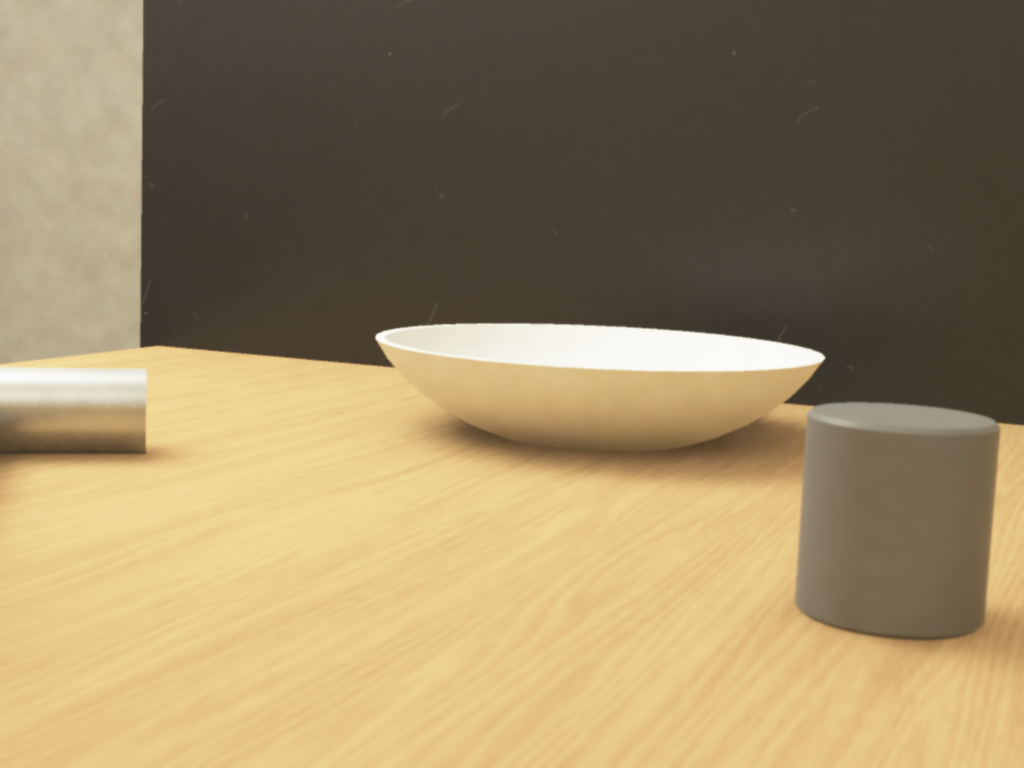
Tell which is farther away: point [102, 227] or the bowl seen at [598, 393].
point [102, 227]
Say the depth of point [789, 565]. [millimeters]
about 347 mm
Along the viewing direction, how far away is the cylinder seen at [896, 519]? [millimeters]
about 286 mm
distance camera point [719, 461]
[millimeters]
about 489 mm
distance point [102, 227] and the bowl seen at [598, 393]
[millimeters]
about 3107 mm
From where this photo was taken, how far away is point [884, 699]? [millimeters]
about 253 mm
